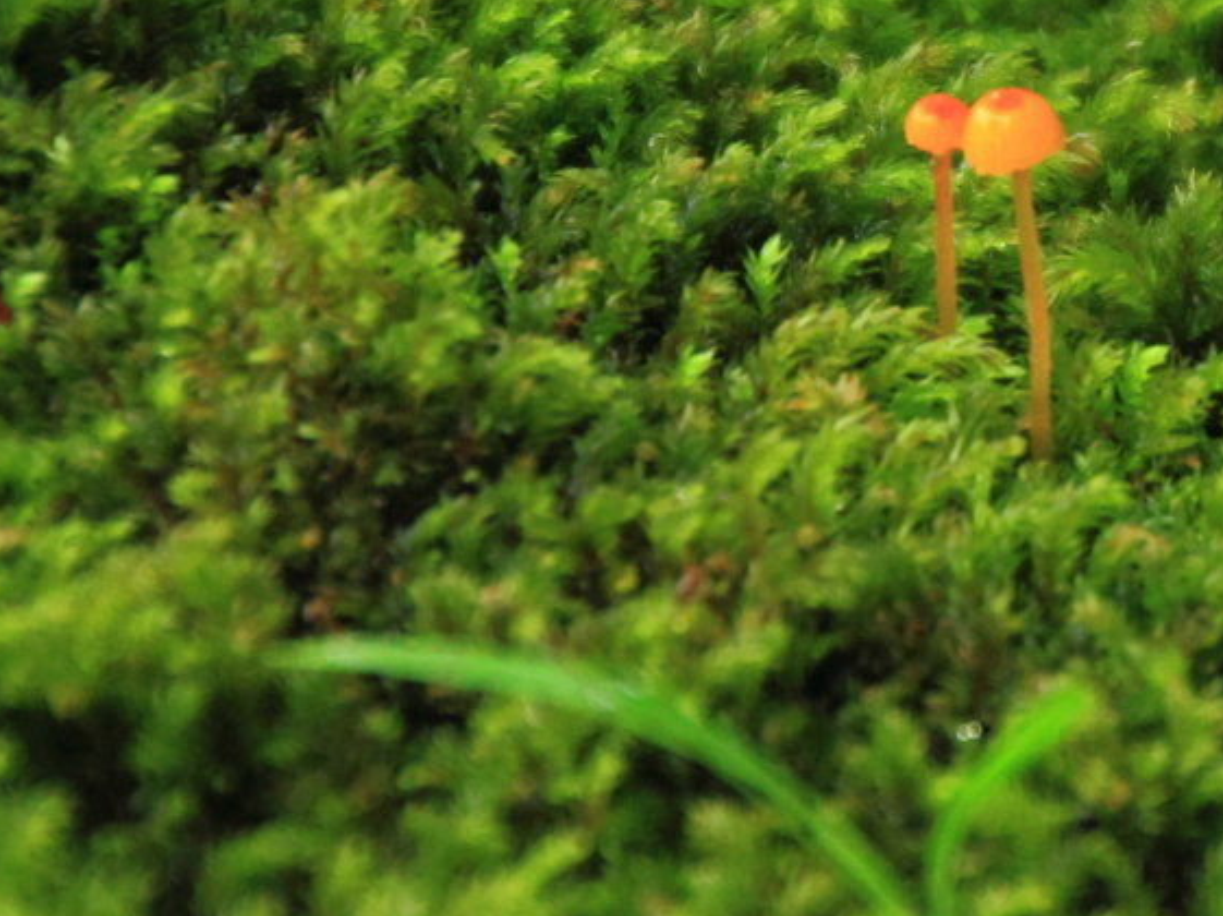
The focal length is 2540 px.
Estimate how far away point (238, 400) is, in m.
0.151
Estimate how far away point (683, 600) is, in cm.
14.9
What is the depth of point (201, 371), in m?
0.154
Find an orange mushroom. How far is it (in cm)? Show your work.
Location: (1014, 155)
Edge pixels: (1006, 90), (1045, 461)
Size in pixels = sqrt((1045 - 1006)**2 + (461 - 90)**2) = 373 px
True size ~ 2.3 cm
Depth = focal length * true size / size in pixels = 2540 * 2.3 / 373 = 15.7 cm
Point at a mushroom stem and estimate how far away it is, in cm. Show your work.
Location: (1034, 319)
Edge pixels: (1023, 173), (1045, 461)
Size in pixels = sqrt((1045 - 1023)**2 + (461 - 173)**2) = 289 px
True size ~ 1.8 cm
Depth = focal length * true size / size in pixels = 2540 * 1.8 / 289 = 15.8 cm
